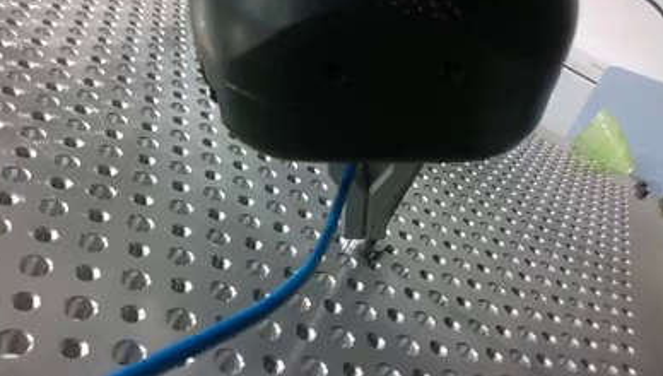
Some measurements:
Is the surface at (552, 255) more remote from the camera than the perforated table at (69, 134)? Yes
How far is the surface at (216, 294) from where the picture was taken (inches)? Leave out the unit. 6.9
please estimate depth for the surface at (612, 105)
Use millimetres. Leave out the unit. 856
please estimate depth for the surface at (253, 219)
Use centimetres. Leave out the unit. 21.9
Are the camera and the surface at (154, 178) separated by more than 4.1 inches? Yes
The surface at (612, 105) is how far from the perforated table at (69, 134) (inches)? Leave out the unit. 34.0
